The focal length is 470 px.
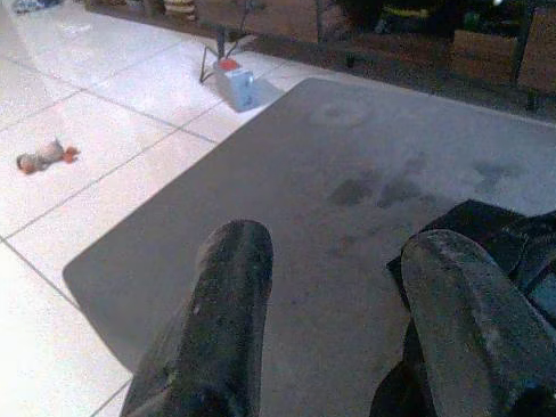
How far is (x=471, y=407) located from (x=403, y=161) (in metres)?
0.48

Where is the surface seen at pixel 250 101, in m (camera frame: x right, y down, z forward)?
(-0.085, -0.321, 1.393)

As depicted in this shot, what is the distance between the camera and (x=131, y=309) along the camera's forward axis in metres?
0.45

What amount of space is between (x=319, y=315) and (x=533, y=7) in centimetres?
88.8

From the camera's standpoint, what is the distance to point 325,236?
1.500 ft

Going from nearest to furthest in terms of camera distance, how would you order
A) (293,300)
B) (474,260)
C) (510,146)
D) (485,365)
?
(485,365) < (474,260) < (293,300) < (510,146)

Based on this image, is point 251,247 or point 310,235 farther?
point 310,235

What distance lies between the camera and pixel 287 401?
35.6 cm

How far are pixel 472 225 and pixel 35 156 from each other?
128.7 centimetres

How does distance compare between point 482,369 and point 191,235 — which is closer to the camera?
point 482,369

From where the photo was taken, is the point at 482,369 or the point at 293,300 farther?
the point at 293,300

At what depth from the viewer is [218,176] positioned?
1.871ft

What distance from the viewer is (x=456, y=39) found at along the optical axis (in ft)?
3.78

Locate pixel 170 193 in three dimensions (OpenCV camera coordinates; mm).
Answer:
(-131, -19, 565)

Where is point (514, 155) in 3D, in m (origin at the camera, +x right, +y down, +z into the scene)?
(0.267, -0.060, 0.509)

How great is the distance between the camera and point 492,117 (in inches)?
22.70

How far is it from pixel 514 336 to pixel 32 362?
952mm

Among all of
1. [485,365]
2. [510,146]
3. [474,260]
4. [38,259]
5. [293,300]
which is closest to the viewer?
[485,365]

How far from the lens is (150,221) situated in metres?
0.53

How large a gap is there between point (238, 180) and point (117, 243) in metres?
0.15

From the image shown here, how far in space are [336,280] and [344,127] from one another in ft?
0.83

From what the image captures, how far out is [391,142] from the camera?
1.821 feet

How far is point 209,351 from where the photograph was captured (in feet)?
0.20
